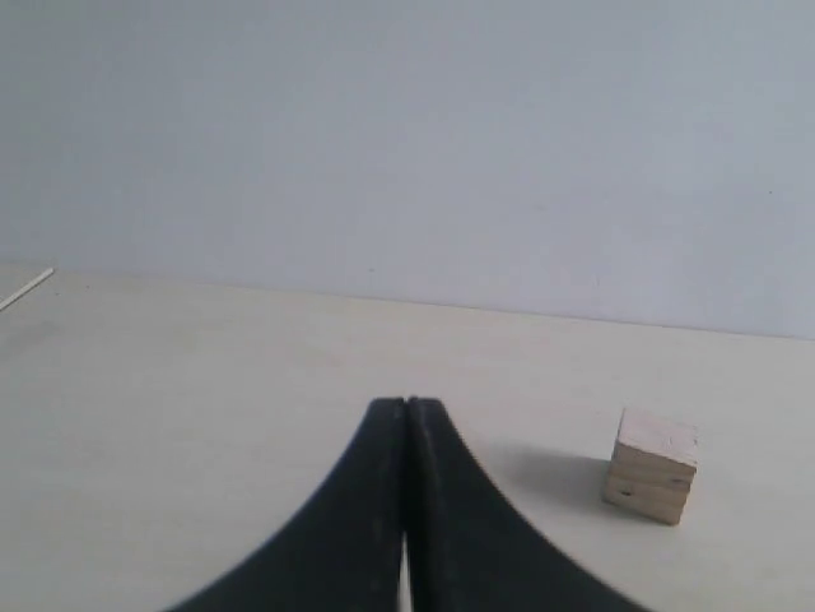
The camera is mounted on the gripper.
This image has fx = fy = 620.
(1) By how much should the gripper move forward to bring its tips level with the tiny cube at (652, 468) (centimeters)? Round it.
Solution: 25 centimeters.
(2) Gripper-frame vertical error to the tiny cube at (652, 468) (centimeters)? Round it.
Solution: Down by 19 centimeters.
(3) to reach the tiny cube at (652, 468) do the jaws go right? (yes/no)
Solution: Yes.
